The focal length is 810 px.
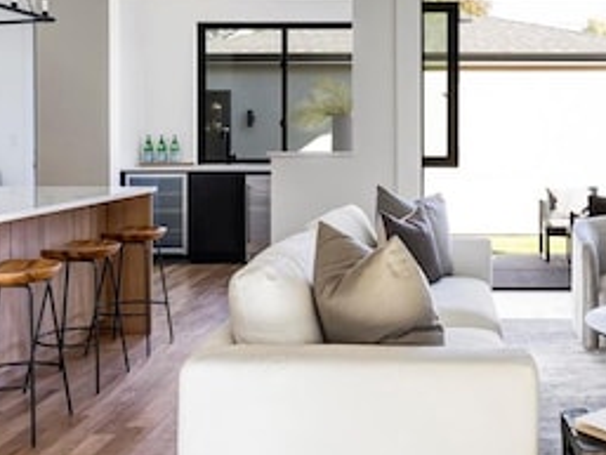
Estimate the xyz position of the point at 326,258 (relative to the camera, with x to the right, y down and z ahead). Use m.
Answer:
(0.08, 0.09, 2.60)

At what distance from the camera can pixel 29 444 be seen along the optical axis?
11.4 ft

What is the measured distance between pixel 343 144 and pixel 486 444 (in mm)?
4818

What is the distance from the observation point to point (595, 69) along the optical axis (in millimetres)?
9572

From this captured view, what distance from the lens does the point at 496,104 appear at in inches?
389

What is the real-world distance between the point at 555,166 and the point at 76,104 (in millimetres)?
5731

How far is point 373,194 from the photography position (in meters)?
6.34

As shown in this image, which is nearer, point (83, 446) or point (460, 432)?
point (460, 432)

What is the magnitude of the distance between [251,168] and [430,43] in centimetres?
215

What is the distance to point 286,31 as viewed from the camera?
803 centimetres

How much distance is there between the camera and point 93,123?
676 cm

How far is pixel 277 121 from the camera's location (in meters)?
8.17

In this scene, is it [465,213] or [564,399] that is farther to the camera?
[465,213]

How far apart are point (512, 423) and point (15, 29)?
6.17 m

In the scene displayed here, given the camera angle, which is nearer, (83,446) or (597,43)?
(83,446)

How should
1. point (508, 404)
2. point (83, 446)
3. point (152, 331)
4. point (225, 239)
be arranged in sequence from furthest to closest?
point (225, 239), point (152, 331), point (83, 446), point (508, 404)

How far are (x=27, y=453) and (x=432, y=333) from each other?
177 cm

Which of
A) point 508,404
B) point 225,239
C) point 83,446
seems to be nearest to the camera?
point 508,404

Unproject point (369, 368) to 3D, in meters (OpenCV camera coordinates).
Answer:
(0.18, 0.36, 2.12)

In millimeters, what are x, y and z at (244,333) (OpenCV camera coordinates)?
(-153, 291, 2372)

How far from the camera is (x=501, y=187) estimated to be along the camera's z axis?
9628mm

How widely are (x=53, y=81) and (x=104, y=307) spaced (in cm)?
240

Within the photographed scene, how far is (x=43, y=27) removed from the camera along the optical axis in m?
6.75
